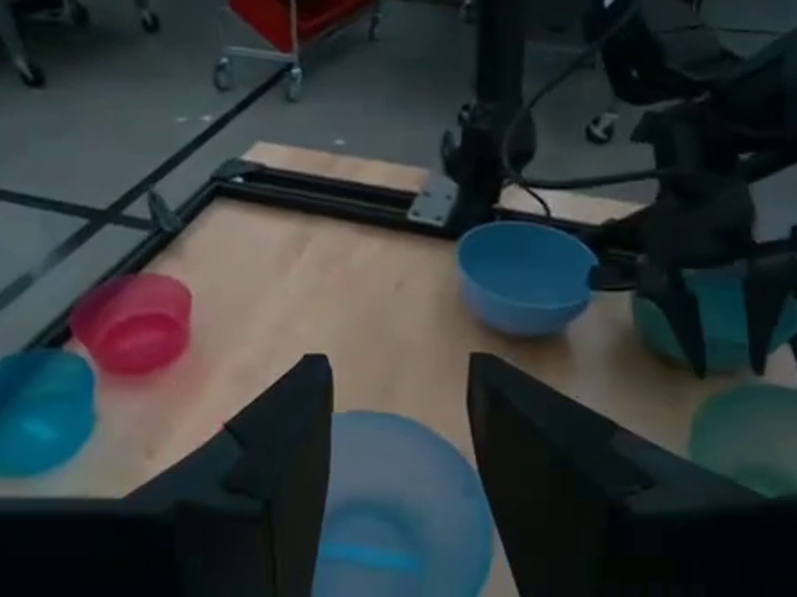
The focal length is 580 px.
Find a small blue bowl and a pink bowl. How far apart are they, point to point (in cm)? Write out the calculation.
Small blue bowl: pixel (727, 328), depth ≈ 56.2 cm
Pink bowl: pixel (133, 312), depth ≈ 61.7 cm
Gap across the image ≈ 59.8 cm
Depth gap = 61.7 − 56.2 = 5.5 cm
Total distance = √(gap across the image² + depth gap²) = √(59.8² + 5.5²) = 60.1 cm
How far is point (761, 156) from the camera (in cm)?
41.9
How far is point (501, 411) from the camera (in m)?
0.088
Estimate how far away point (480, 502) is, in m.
0.409
